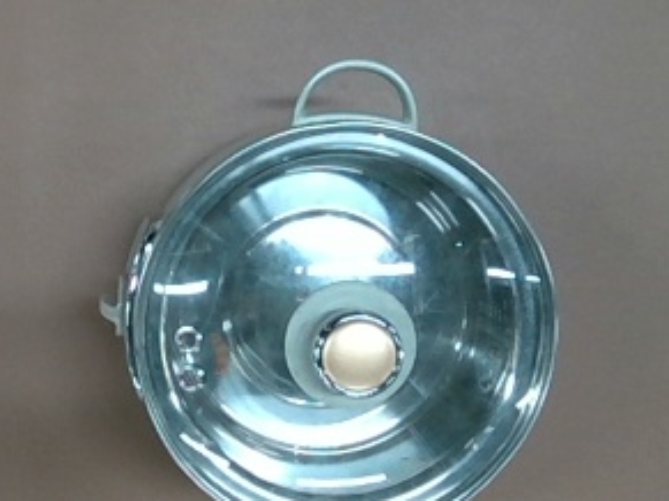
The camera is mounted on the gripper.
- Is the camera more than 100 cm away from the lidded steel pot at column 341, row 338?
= No
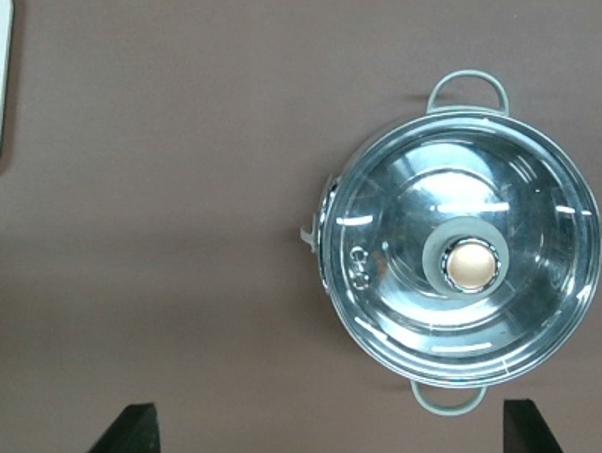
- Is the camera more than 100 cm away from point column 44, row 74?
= No
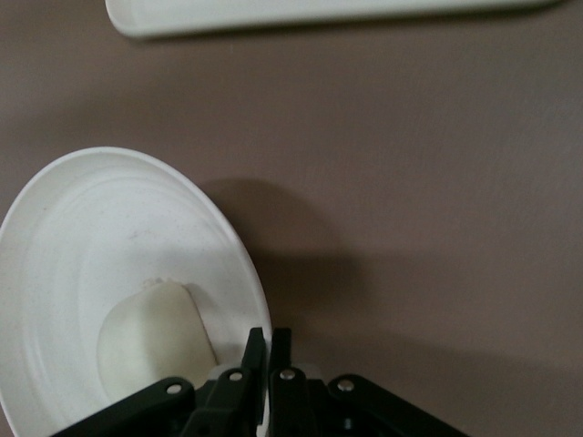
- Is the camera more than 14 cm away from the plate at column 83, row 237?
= Yes
